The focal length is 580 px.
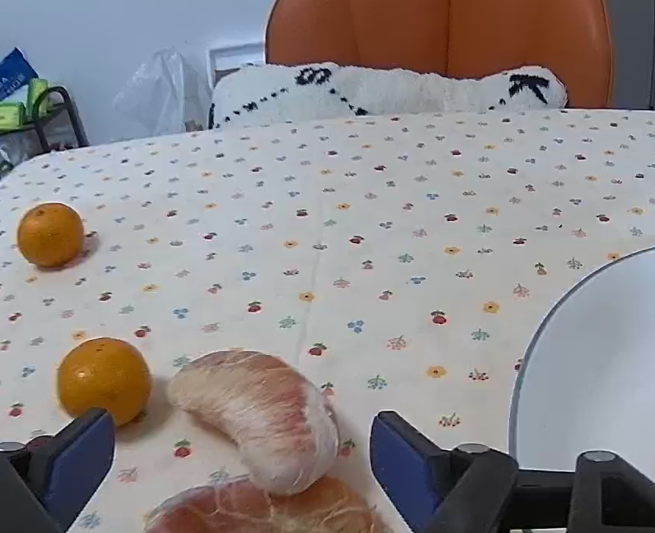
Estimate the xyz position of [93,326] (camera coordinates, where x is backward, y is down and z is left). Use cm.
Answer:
(-28.4, 3.1, 12.0)

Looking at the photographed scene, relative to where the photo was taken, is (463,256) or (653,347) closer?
(653,347)

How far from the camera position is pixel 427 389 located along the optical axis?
0.745ft

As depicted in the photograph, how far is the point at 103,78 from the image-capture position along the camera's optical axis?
1.716 meters

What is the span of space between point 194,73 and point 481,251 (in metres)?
1.426

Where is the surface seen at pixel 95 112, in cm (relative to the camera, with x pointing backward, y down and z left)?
(-178.7, -51.7, 75.5)

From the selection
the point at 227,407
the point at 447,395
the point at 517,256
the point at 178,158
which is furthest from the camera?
the point at 178,158

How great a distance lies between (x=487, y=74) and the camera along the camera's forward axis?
70.9 centimetres

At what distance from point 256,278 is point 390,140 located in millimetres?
180

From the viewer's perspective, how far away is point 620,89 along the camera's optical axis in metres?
1.568

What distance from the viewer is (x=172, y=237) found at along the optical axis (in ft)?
1.147

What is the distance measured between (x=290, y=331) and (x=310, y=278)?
0.131 ft

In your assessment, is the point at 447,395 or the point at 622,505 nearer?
the point at 622,505

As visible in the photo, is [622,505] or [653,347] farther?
[653,347]

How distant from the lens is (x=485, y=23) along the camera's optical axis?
688 millimetres

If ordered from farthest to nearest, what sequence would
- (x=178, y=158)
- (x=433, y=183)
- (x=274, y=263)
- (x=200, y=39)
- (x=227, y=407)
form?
(x=200, y=39), (x=178, y=158), (x=433, y=183), (x=274, y=263), (x=227, y=407)

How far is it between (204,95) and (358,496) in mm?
1551

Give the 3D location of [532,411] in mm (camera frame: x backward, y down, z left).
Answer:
(-169, 44, -64)

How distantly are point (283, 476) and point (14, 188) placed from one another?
0.408 m

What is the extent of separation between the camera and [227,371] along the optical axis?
0.715 feet

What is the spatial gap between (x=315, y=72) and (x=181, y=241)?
1.481 ft

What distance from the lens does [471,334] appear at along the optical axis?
249mm

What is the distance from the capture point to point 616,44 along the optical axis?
1488 mm
